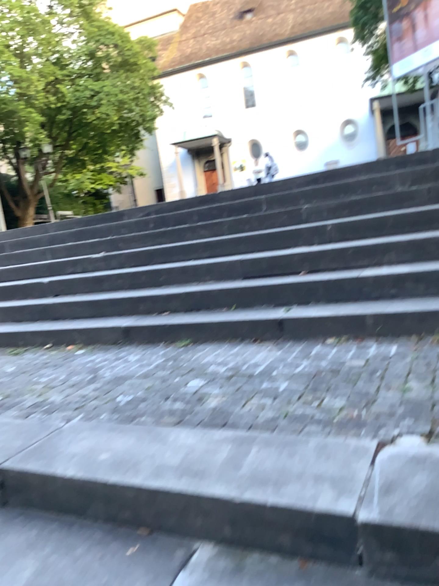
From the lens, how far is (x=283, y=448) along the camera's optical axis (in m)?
1.49

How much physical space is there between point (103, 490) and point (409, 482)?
0.85 metres

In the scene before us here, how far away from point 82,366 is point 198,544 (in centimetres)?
184

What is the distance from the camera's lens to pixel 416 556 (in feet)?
3.38

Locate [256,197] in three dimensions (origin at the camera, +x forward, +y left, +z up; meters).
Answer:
(4.53, -0.35, 0.84)

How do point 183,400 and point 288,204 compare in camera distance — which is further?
point 288,204

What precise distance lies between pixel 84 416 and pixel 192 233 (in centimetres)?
251

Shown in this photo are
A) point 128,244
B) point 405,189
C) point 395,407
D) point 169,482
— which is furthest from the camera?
point 128,244

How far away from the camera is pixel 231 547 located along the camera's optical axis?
125cm

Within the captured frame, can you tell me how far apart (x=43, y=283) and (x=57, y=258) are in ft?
1.57

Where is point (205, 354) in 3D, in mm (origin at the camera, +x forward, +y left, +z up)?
(2887, 76, -407)

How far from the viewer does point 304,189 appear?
4402mm

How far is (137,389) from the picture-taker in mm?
2330

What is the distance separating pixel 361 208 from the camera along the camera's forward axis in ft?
12.1

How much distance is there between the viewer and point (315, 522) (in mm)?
1145

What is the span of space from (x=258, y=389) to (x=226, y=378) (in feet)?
0.92

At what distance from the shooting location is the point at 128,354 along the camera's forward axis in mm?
3139

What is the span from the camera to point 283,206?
168 inches

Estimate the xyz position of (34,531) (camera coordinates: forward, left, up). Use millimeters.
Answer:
(1503, 573, -760)

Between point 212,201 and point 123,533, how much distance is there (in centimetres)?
367

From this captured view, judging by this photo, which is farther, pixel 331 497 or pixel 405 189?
pixel 405 189

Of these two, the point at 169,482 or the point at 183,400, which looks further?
the point at 183,400

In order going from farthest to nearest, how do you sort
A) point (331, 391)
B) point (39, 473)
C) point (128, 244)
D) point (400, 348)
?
1. point (128, 244)
2. point (400, 348)
3. point (331, 391)
4. point (39, 473)
